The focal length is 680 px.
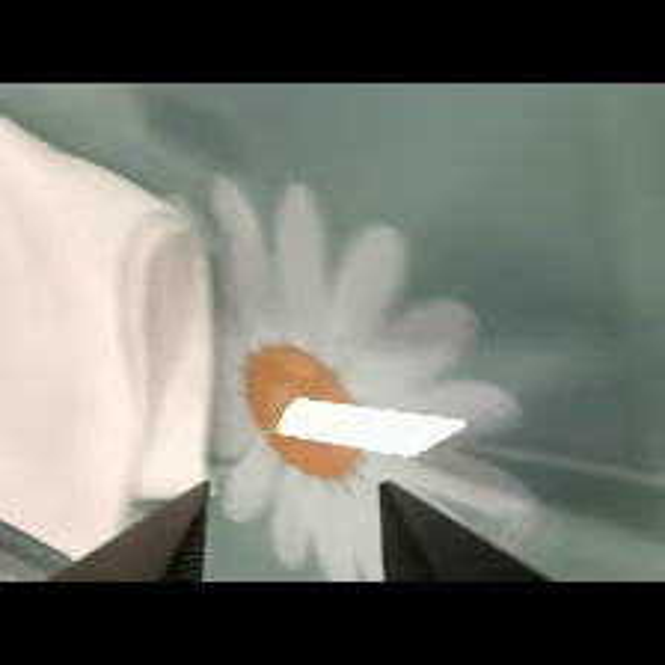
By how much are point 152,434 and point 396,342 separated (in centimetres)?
11.0

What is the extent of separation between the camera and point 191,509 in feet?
0.56

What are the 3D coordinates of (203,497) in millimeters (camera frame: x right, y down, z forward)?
(-23, 34, 182)

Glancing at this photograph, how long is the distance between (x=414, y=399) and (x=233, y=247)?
0.06 meters

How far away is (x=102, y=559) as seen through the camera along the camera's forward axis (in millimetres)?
139

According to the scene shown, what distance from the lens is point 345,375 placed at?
0.579 ft

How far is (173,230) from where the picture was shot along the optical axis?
18.9 cm

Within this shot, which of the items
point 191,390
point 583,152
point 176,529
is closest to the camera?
point 583,152

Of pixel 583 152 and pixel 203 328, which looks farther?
pixel 203 328

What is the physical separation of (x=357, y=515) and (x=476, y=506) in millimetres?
43

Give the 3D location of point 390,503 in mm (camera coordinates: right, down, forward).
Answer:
(27, 36, 182)

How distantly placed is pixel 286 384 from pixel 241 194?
5.5 cm

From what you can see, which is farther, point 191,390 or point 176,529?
point 191,390

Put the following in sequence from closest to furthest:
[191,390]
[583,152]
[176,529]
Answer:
[583,152] < [176,529] < [191,390]

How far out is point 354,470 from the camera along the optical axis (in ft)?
0.63

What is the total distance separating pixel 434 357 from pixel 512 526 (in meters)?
0.05

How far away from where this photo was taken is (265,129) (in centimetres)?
15.5

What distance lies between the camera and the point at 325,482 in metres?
0.20

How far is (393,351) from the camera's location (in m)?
0.16

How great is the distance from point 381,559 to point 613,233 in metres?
0.12

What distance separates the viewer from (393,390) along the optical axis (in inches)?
6.62

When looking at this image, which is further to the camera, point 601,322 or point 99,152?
point 99,152

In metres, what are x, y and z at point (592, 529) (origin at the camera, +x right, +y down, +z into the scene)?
(0.066, 0.035, 0.149)
